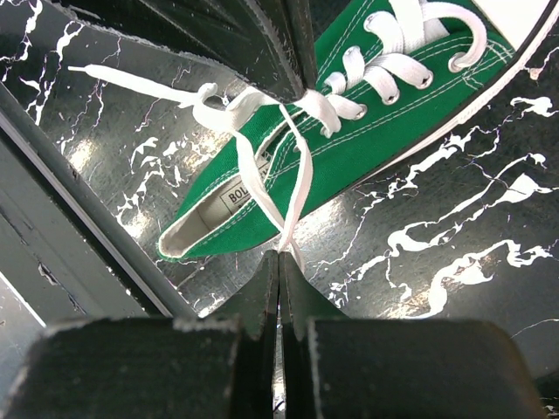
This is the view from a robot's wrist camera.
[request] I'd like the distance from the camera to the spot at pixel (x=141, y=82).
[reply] 26.0 centimetres
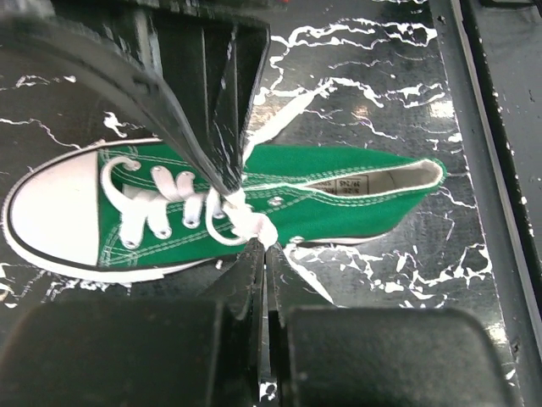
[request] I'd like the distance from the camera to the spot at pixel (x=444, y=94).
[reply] 29.3 centimetres
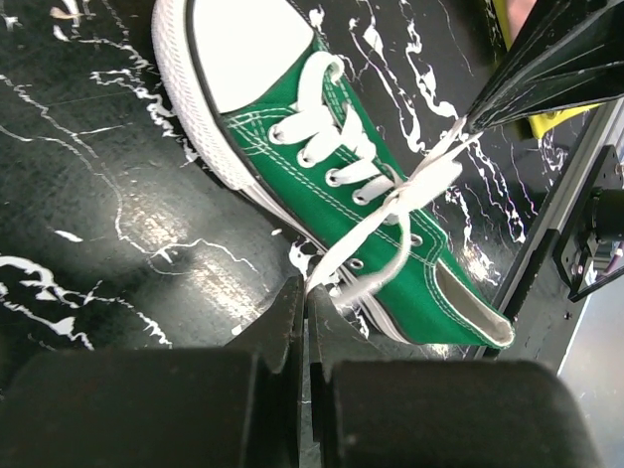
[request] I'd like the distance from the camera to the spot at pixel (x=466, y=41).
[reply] 32.5 centimetres
